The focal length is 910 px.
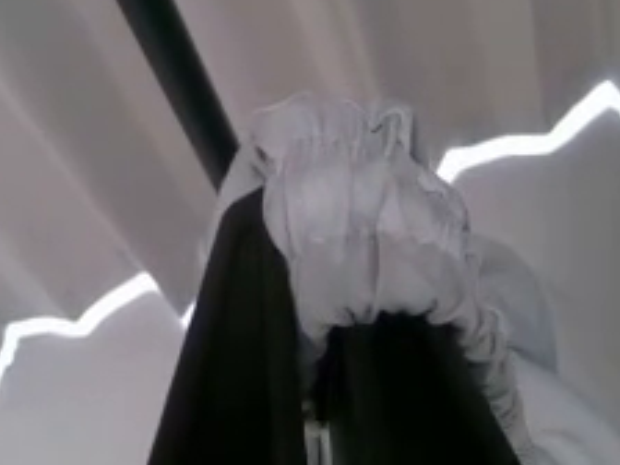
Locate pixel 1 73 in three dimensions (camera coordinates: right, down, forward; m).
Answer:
(-0.390, -0.201, 1.101)

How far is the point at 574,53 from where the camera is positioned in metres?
1.39

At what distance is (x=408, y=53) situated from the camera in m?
1.29

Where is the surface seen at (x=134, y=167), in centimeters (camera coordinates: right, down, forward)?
(-26.3, -9.6, 131.6)

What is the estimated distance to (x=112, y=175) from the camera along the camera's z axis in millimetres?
1302

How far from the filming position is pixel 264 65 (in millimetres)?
1251

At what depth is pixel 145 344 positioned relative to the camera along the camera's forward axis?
147.3 cm

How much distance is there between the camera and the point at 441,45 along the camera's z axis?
1299 millimetres

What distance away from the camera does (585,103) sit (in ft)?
4.88

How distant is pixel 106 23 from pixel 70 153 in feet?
0.69

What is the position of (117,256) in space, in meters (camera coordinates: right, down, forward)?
(-0.317, 0.039, 1.448)

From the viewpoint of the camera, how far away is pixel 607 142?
147.1 cm

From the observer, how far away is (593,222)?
1399 millimetres

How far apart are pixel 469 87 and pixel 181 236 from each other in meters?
0.50
